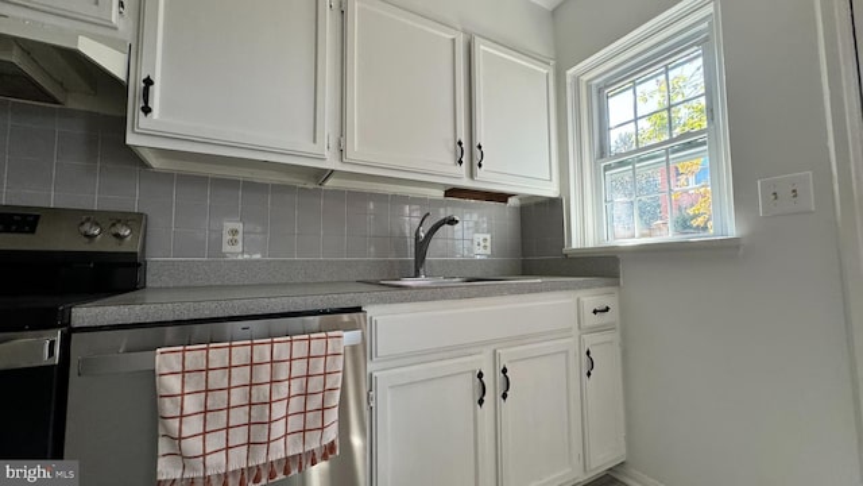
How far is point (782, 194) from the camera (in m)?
1.201
